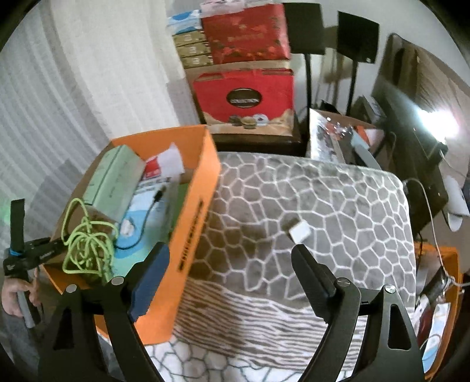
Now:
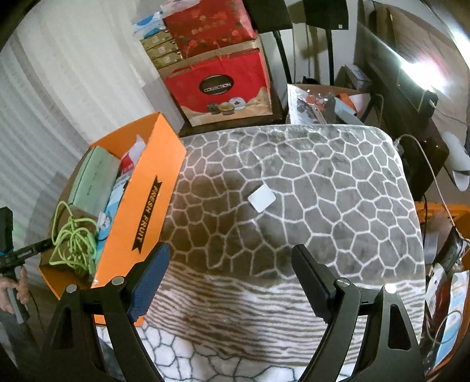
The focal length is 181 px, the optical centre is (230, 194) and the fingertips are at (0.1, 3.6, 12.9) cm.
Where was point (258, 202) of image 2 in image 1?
[297, 235]
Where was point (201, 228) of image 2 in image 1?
[240, 252]
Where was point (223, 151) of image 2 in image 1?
[260, 177]
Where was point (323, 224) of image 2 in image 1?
[345, 259]
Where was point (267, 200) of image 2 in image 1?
[304, 234]
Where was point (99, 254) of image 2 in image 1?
[118, 262]
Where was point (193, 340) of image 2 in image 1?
[226, 354]
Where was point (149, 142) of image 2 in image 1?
[200, 160]
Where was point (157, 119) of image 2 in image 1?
[205, 135]
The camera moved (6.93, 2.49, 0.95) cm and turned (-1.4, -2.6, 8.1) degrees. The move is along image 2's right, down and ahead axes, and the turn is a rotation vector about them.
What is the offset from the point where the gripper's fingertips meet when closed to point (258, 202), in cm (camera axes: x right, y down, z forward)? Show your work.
In image 1: (297, 235)
Lens distortion: too large to triangulate
Depth by eye ≈ 20.4 cm
Right of the camera = (x - centre x) · depth / focal length = (258 - 230) · 20.4 / 181 = 3.2 cm
Down from the camera = (y - centre y) · depth / focal length = (202 - 194) · 20.4 / 181 = 0.9 cm
Offset = (right, down, depth) - fingertips = (3.2, 0.9, 20.4) - (0.1, 3.6, 12.9) = (3.1, -2.7, 7.5) cm
Is that point where the fingertips would close? no
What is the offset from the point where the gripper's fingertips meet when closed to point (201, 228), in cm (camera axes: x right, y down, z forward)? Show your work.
In image 1: (240, 252)
Lens distortion: small
Corrected for the turn = (240, 252) rotated by (1.4, 2.6, -8.1) degrees = (256, 245)
Disparity in x = 256 - 201 = 55 px
Pixels from centre = 256 - 230 = 26 px
Depth = (focal length · move right - pixels from centre · move ahead) / disparity = (181 · 6.93 - 26 · 0.95) / 55 = (1254.33 - 24.7) / 55 = 1229.63 / 55 = 22.4 cm
Right of the camera = (x - centre x) · depth / focal length = (201 - 230) · 22.4 / 181 = -3.6 cm
Down from the camera = (y - centre y) · depth / focal length = (228 - 194) · 22.4 / 181 = 4.2 cm
Offset = (right, down, depth) - fingertips = (-3.6, 4.2, 22.4) - (0.1, 3.6, 12.9) = (-3.7, 0.6, 9.5) cm
Is that point where the fingertips would close? no
